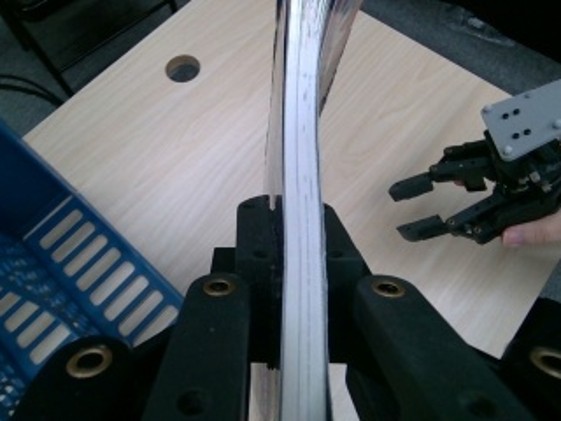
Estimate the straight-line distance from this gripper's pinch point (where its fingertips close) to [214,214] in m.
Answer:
0.343

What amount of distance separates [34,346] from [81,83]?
1152 mm

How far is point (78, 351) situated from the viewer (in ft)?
0.195

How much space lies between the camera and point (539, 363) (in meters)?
0.062

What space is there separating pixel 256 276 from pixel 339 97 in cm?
47.4

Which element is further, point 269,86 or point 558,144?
point 269,86

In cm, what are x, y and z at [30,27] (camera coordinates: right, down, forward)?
(-94.7, -69.7, 135.2)

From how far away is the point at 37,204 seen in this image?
414 millimetres

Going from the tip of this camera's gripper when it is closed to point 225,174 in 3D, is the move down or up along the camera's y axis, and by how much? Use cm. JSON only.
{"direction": "up", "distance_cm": 5.1}

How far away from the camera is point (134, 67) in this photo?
522mm

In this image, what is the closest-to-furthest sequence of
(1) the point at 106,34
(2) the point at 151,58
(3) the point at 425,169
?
(3) the point at 425,169, (2) the point at 151,58, (1) the point at 106,34

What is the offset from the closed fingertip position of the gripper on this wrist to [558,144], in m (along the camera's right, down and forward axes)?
(0.203, -0.055, 0.184)

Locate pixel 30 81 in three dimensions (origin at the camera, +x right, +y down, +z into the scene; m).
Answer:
(-0.890, -0.460, 1.272)

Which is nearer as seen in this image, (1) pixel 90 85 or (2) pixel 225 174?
(2) pixel 225 174

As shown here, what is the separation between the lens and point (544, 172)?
29.1 centimetres

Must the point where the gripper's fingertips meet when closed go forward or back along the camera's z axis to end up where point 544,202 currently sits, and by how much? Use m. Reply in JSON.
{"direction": "forward", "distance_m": 0.203}

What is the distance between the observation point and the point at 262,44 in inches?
21.51

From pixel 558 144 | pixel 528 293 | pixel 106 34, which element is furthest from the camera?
pixel 106 34

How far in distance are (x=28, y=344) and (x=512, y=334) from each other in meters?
0.510

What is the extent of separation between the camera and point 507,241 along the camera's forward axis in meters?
0.337

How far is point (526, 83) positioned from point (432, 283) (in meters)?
1.197

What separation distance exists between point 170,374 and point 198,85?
0.512 meters

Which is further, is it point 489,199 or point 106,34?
point 106,34

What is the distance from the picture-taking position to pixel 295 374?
63mm

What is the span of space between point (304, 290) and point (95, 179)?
456 mm

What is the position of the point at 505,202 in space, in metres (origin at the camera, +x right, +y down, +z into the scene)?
(0.187, -0.007, 0.332)

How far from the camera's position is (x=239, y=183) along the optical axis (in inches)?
18.27
